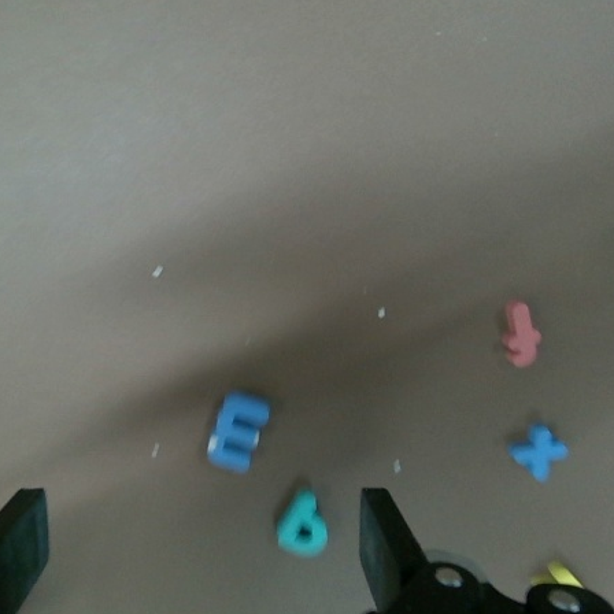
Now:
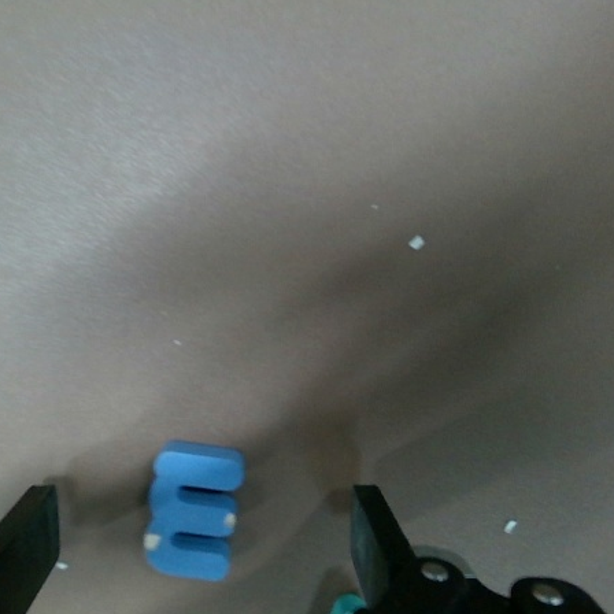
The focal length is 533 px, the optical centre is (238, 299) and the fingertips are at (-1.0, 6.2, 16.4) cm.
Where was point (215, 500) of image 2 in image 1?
[250, 429]
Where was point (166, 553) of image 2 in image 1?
[217, 454]
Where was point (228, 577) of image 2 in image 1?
[247, 473]
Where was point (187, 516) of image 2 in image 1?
[234, 435]
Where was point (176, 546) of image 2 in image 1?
[225, 450]
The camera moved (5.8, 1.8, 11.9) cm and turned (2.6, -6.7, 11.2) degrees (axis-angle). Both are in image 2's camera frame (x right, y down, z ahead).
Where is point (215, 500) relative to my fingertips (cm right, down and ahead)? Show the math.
In image 1: (250, 429)
Lens distortion: small
Without the rotation = (250, 429) rotated by (-2.6, 6.7, -11.2) degrees = (341, 445)
Shift in x = 341 - 215 = 126 px
Pixels from centre = 341 - 238 = 103 px
Depth = (focal length * move right - pixels from centre * move ahead) / shift = (533 * 5.8 - 103 * 11.9) / 126 = (3091.4 - 1225.7) / 126 = 1865.7 / 126 = 14.8 cm
Right of the camera = (x - centre x) * depth / focal length = (215 - 238) * 14.8 / 533 = -0.6 cm
Down from the camera = (y - centre y) * depth / focal length = (500 - 299) * 14.8 / 533 = 5.6 cm
Offset = (right, down, depth) - fingertips = (-0.6, 5.6, 14.8) - (-1.0, 6.2, 16.4) = (0.4, -0.6, -1.6) cm
If I closed now, would that point be between the fingertips? yes
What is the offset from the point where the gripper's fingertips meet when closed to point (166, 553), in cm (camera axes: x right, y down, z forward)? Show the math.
In image 1: (217, 454)
Lens distortion: small
Without the rotation = (217, 454) rotated by (-2.6, 6.7, -11.2) degrees = (313, 476)
Shift in x = 313 - 166 = 147 px
Pixels from centre = 313 - 238 = 75 px
Depth = (focal length * move right - pixels from centre * move ahead) / shift = (533 * 5.8 - 75 * 11.9) / 147 = (3091.4 - 892.5) / 147 = 2198.9 / 147 = 15.0 cm
Right of the camera = (x - centre x) * depth / focal length = (166 - 238) * 15.0 / 533 = -2.0 cm
Down from the camera = (y - centre y) * depth / focal length = (553 - 299) * 15.0 / 533 = 7.1 cm
Offset = (right, down, depth) - fingertips = (-2.0, 7.1, 15.0) - (-1.0, 6.2, 16.4) = (-1.0, 0.9, -1.4) cm
If I closed now, would that point be between the fingertips? yes
